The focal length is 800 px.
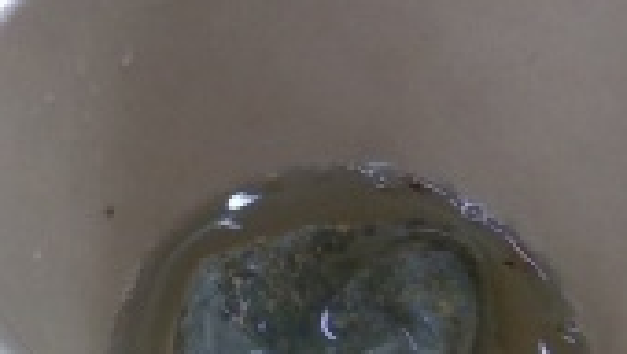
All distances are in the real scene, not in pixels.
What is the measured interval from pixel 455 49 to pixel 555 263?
0.102ft

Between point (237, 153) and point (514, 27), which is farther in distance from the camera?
point (237, 153)

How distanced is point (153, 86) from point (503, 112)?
0.045 m

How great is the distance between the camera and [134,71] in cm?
9.5

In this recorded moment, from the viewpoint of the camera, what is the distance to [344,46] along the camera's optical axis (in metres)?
0.112

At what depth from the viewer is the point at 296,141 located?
12.5 cm

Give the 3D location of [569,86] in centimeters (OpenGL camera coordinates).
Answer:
(2.9, 1.1, -9.5)

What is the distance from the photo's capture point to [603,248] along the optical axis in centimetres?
9.7

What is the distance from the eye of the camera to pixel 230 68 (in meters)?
0.109

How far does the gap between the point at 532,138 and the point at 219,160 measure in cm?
4.5

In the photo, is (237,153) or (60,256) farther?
(237,153)

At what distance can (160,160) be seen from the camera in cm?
10.8

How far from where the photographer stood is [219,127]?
0.377ft

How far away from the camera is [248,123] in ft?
0.388

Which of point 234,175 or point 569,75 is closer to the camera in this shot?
point 569,75

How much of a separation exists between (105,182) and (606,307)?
6.1 centimetres

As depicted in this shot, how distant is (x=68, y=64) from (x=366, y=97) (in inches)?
1.87

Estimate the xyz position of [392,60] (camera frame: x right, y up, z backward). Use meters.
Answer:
(0.011, 0.016, -0.112)

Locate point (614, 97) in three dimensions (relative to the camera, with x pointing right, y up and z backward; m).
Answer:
(0.033, 0.009, -0.090)

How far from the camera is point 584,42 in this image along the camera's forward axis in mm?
91
